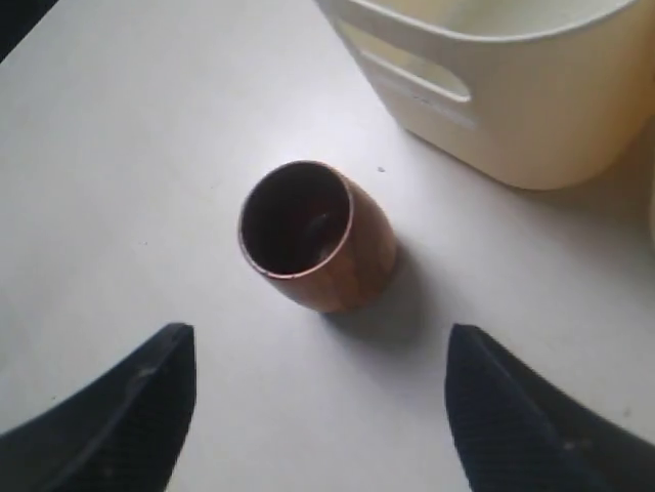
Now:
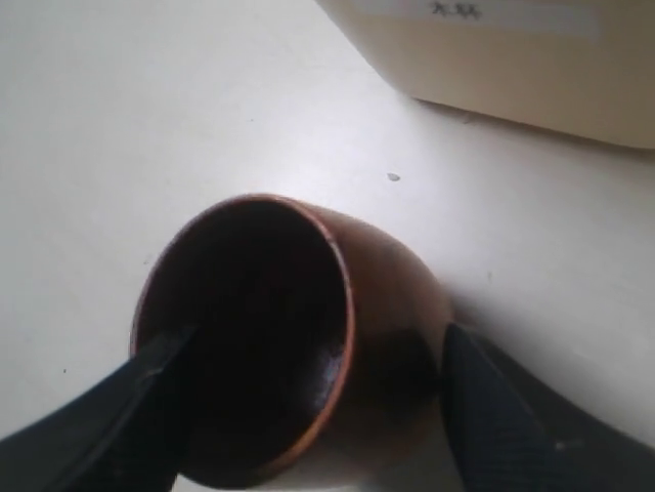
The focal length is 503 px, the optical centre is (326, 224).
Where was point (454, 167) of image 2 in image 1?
[416, 172]
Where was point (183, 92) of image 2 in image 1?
[256, 78]
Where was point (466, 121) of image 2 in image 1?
[429, 147]
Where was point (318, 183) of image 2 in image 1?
[335, 163]
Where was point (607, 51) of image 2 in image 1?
[481, 137]
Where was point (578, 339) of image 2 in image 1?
[451, 275]
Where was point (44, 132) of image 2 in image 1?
[144, 77]
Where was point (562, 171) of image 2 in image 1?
[470, 188]
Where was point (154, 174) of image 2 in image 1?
[226, 130]
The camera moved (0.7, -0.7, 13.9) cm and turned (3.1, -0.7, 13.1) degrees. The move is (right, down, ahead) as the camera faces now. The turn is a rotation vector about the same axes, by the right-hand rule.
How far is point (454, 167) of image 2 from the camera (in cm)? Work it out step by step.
Match in image 1: (416, 172)
Lens distortion: small
Without the rotation = (416, 172) rotated by (-3.1, 0.7, -13.1) degrees = (411, 179)
Shift in x = 411 - 454 = -43 px
Pixels from centre = 411 - 326 = 85 px
Depth = (focal length · move right - pixels from centre · move ahead) / shift = (503 · 0.7 - 85 · 13.9) / (-43) = (352.1 - 1181.5) / (-43) = -829.4 / (-43) = 19.3 cm
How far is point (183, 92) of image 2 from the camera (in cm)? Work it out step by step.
Match in image 1: (256, 78)
Lens distortion: small
Without the rotation = (256, 78) rotated by (-3.1, 0.7, -13.1) degrees = (235, 126)
Shift in x = 235 - 183 = 52 px
Pixels from centre = 235 - 326 = -91 px
Depth = (focal length · move right - pixels from centre · move ahead) / shift = (503 · 0.7 - (-91) · 13.9) / 52 = (352.1 - (-1264.9)) / 52 = 1617 / 52 = 31.1 cm
